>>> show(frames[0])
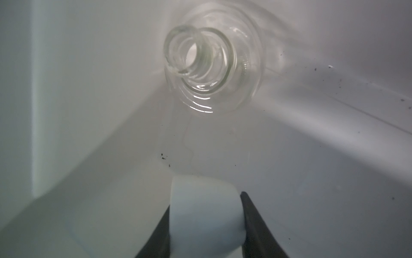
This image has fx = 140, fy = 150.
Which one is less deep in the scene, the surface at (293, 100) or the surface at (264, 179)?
Pretty sure it's the surface at (293, 100).
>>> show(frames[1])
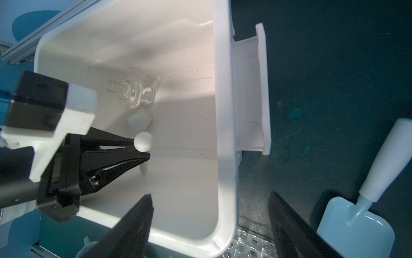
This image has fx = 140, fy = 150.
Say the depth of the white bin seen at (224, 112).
The white bin seen at (224, 112) sits about 10.3 centimeters away.
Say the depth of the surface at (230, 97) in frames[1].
Somewhere near 10.3 centimeters.
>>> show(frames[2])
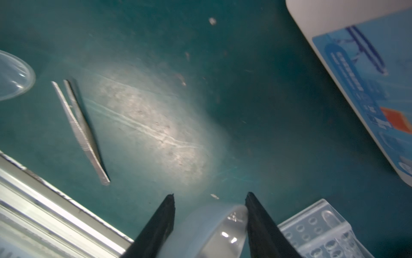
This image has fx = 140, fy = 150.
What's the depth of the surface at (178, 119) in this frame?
The camera is 16.4 centimeters from the surface at (178, 119).
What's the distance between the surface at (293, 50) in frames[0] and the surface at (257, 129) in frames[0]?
It comes to 7.5 centimeters.
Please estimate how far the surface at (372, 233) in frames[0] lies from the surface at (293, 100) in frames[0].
It comes to 14.3 centimeters.
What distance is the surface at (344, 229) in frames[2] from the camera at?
Roughly 16.5 centimeters from the viewpoint.
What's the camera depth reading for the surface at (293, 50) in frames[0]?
Looks like 12.9 centimeters.
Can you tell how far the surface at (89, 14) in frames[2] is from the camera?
13.8 centimeters.
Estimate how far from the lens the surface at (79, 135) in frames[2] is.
The depth is 16.4 centimeters.
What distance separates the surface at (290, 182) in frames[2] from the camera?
The surface at (290, 182) in frames[2] sits about 18.7 centimeters away.
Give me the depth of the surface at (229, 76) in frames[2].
It's 15.5 centimeters away.
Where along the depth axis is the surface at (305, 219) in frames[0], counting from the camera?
The surface at (305, 219) in frames[0] sits about 15.7 centimeters away.
